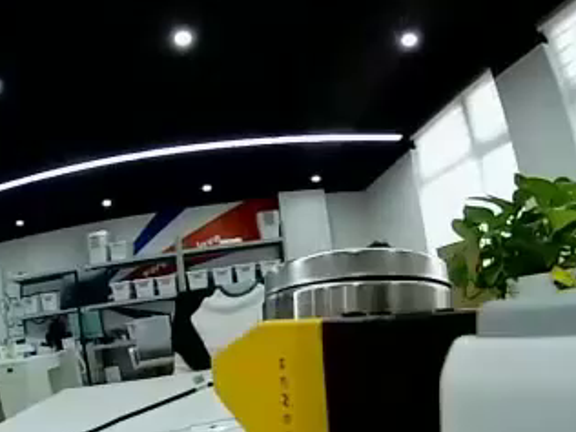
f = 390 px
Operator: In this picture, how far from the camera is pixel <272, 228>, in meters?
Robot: 5.362m
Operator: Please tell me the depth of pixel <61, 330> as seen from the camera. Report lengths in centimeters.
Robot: 457.3cm
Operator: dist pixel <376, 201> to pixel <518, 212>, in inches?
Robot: 190.4in
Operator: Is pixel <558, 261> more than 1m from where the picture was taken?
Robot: no
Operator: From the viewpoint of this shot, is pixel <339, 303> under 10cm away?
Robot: yes
